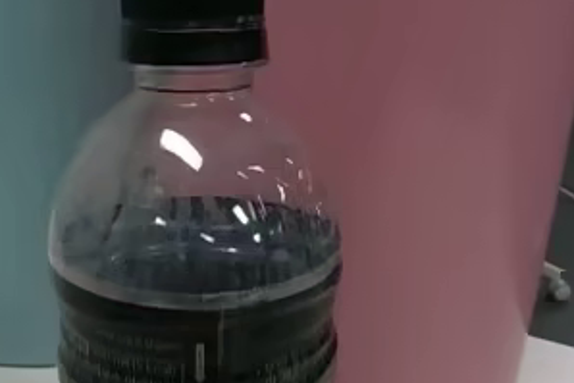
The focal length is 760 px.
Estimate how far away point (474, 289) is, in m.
0.247
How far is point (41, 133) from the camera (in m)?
0.312
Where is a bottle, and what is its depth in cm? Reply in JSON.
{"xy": [197, 274], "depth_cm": 14.9}
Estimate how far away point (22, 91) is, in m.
0.303
